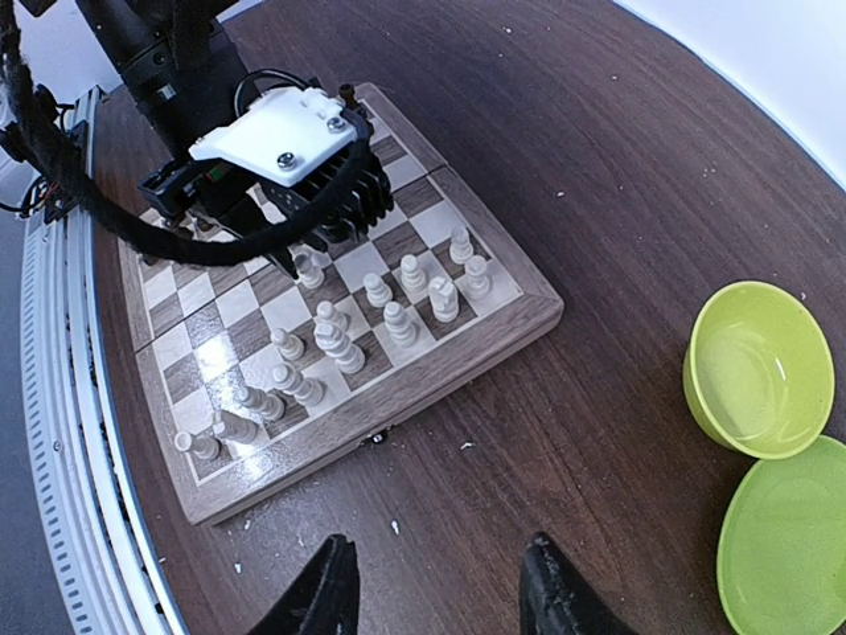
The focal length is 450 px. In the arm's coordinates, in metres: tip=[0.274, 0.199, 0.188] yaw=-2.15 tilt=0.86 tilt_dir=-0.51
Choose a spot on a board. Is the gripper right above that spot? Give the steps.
Board: pixel (201, 323)
Where the gripper would land: (463, 529)
Offset right in the picture ≈ -0.186 m
Offset up in the picture ≈ 0.136 m
Picture right, in the arm's axes = (cos(yaw), sin(yaw)) = (cos(-2.15), sin(-2.15)) = (-0.547, -0.837)
Picture up, in the arm's axes = (-sin(yaw), cos(yaw)) = (0.837, -0.547)
Move = offset right * picture right + offset up * picture up = -0.186 * (-0.547, -0.837) + 0.136 * (0.837, -0.547) = (0.216, 0.081) m
New position = tip + move = (0.274, 0.199) + (0.216, 0.081) = (0.490, 0.280) m
Distance to move = sqrt(0.216^2 + 0.081^2) = 0.231 m
Lined up (within 0.02 m)? 0.231 >= 0.02, so no
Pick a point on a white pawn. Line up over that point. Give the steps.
White pawn: pixel (331, 338)
Where the gripper would land: (463, 529)
Offset right in the picture ≈ -0.072 m
Offset up in the picture ≈ 0.110 m
Picture right, in the arm's axes = (cos(yaw), sin(yaw)) = (cos(-2.15), sin(-2.15)) = (-0.547, -0.837)
Picture up, in the arm's axes = (-sin(yaw), cos(yaw)) = (0.837, -0.547)
Move = offset right * picture right + offset up * picture up = -0.072 * (-0.547, -0.837) + 0.110 * (0.837, -0.547) = (0.131, 0.000) m
New position = tip + move = (0.274, 0.199) + (0.131, 0.000) = (0.405, 0.199) m
Distance to move = sqrt(0.131^2 + 0.000^2) = 0.131 m
Already lined up (within 0.02 m)? 0.131 >= 0.02, so no
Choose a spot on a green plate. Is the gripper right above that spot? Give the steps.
Green plate: pixel (783, 539)
Where the gripper would land: (463, 529)
Offset right in the picture ≈ 0.219 m
Offset up in the picture ≈ -0.039 m
Picture right, in the arm's axes = (cos(yaw), sin(yaw)) = (cos(-2.15), sin(-2.15)) = (-0.547, -0.837)
Picture up, in the arm's axes = (-sin(yaw), cos(yaw)) = (0.837, -0.547)
Move = offset right * picture right + offset up * picture up = 0.219 * (-0.547, -0.837) + (-0.039) * (0.837, -0.547) = (-0.152, -0.162) m
New position = tip + move = (0.274, 0.199) + (-0.152, -0.162) = (0.122, 0.037) m
Distance to move = sqrt((-0.152)^2 + (-0.162)^2) = 0.222 m
Lined up (within 0.02 m)? 0.222 >= 0.02, so no
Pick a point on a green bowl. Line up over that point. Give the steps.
Green bowl: pixel (759, 367)
Where the gripper would land: (463, 529)
Offset right in the picture ≈ 0.213 m
Offset up in the picture ≈ 0.083 m
Picture right, in the arm's axes = (cos(yaw), sin(yaw)) = (cos(-2.15), sin(-2.15)) = (-0.547, -0.837)
Picture up, in the arm's axes = (-sin(yaw), cos(yaw)) = (0.837, -0.547)
Move = offset right * picture right + offset up * picture up = 0.213 * (-0.547, -0.837) + 0.083 * (0.837, -0.547) = (-0.047, -0.224) m
New position = tip + move = (0.274, 0.199) + (-0.047, -0.224) = (0.227, -0.025) m
Distance to move = sqrt((-0.047)^2 + (-0.224)^2) = 0.229 m
Already lined up (within 0.02 m)? 0.229 >= 0.02, so no
